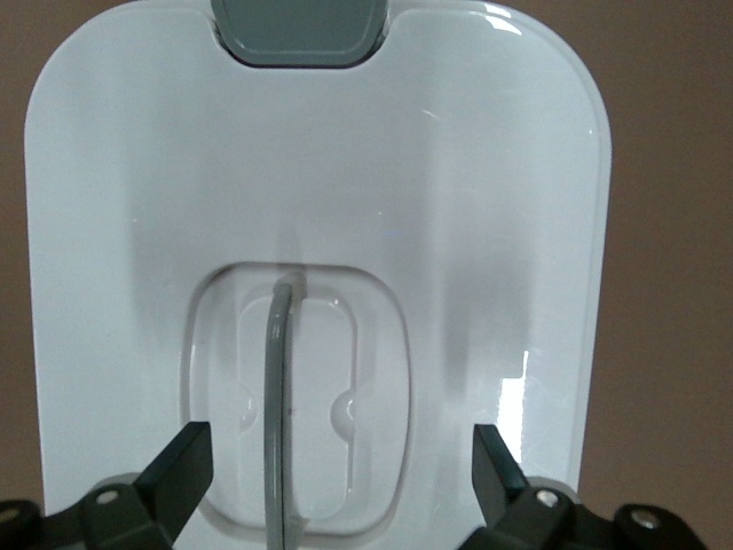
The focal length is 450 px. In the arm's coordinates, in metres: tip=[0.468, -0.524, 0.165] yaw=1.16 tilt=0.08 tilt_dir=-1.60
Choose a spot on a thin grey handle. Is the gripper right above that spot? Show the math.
Thin grey handle: pixel (277, 401)
Going straight down, the gripper lands at: (348, 424)
Error right in the picture: about -0.027 m
Error up in the picture: about 0.012 m
Picture right, in the arm's axes = (cos(yaw), sin(yaw)) = (cos(1.16), sin(1.16)) = (0.399, 0.917)
Picture up, in the arm's axes = (-sin(yaw), cos(yaw)) = (-0.917, 0.399)
Move = error right * picture right + error up * picture up = -0.027 * (0.399, 0.917) + 0.012 * (-0.917, 0.399) = (-0.022, -0.020) m
Goal = tip + move = (0.468, -0.524) + (-0.022, -0.020) = (0.446, -0.544) m
Length of the move = sqrt((-0.022)^2 + (-0.020)^2) = 0.030 m
Lined up (within 0.02 m)? 0.030 >= 0.02, so no
